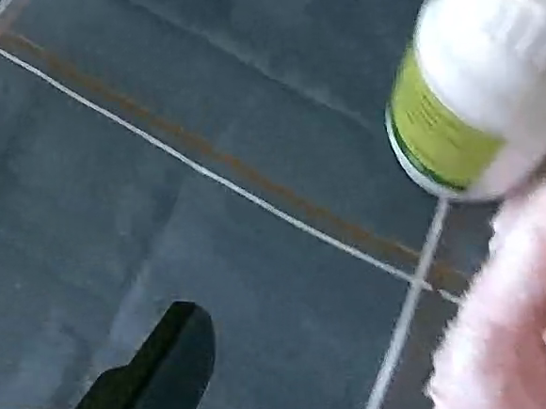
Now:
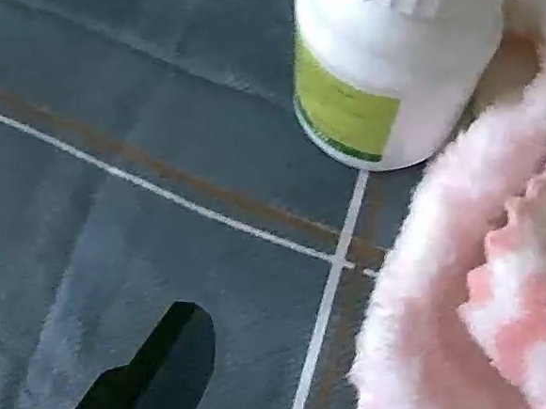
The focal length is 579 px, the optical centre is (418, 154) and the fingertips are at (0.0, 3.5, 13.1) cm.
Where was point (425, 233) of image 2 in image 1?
[516, 264]
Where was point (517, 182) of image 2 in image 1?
out of view
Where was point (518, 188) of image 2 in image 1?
out of view
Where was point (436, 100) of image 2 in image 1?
[536, 144]
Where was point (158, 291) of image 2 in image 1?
[237, 294]
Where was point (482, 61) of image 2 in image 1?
out of view
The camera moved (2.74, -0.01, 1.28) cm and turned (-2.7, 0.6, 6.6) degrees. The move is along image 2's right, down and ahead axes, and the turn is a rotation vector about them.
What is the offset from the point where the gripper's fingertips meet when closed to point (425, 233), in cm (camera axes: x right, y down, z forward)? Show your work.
Same point in image 1: (516, 264)
Lens distortion: small
With the camera's turn undone = (516, 264) rotated by (2.7, -0.6, -6.6) degrees = (519, 224)
Disparity in x = 519 − 425 = 94 px
Pixels from centre = 519 − 418 = 101 px
Depth = (focal length × move right − pixels from centre × move ahead) ÷ disparity = (579 × 2.74 − 101 × 1.28) ÷ 94 = (1586.46 − 129.28) ÷ 94 = 1457.18 ÷ 94 = 15.5 cm
Right of the camera = (x − centre x) × depth ÷ focal length = (425 − 418) × 15.5 ÷ 579 = 0.2 cm
Down from the camera = (y − centre y) × depth ÷ focal length = (233 − 154) × 15.5 ÷ 579 = 2.1 cm
From the fingertips = (right, down, depth) − fingertips = (0.2, 2.1, 15.5) − (0.0, 3.5, 13.1) = (0.2, -1.4, 2.4) cm
Between the fingers? no
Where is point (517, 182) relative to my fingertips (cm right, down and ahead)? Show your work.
Same point in image 1: out of view, so can't triangulate
Estimated depth ≈ 15.2 cm
Right of the camera = (x − centre x) × depth ÷ focal length = (517 − 418) × 15.2 ÷ 579 = 2.6 cm
Down from the camera = (y − centre y) × depth ÷ focal length = (182 − 154) × 15.2 ÷ 579 = 0.7 cm
From the fingertips = (right, down, depth) − fingertips = (2.6, 0.7, 15.2) − (0.0, 3.5, 13.1) = (2.6, -2.8, 2.1) cm
Between the fingers? no
